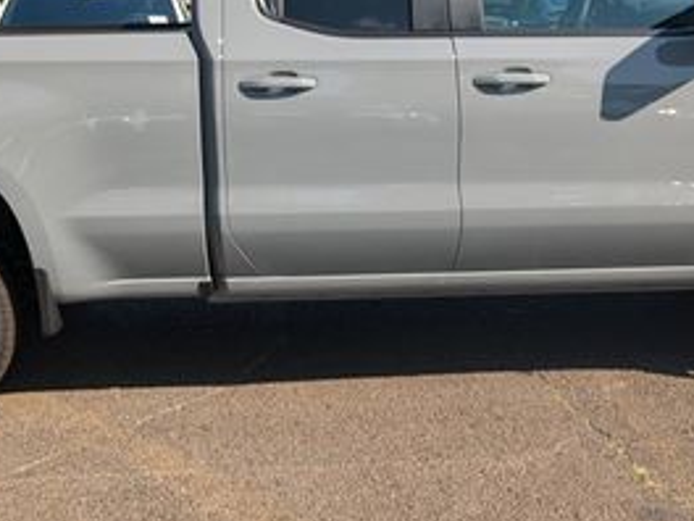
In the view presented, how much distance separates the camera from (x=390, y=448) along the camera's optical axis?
4.53m

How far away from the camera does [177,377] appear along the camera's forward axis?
534 centimetres

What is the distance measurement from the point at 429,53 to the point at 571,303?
2.14m

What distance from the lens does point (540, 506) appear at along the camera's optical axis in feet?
13.3

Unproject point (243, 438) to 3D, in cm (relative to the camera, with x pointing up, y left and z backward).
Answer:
(-65, 38, -466)

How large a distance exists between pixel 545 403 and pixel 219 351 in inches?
60.6

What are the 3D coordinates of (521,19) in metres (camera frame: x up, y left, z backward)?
(0.92, -0.67, -4.77)

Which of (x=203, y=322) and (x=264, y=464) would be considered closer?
(x=264, y=464)

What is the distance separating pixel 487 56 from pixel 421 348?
5.04 ft

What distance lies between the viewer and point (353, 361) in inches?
216

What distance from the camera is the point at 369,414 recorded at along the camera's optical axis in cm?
486

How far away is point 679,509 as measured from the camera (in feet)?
13.2

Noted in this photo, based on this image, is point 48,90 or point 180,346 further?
point 180,346

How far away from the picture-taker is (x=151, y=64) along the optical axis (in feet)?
14.9

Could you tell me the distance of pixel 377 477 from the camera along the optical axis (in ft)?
14.1

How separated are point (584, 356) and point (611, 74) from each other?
1.39m

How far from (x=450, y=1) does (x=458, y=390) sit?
5.06ft

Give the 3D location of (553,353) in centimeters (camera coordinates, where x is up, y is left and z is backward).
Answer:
(-40, -90, -554)

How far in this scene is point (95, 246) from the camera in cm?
469

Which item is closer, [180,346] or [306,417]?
[306,417]

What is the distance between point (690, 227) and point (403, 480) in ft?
4.95
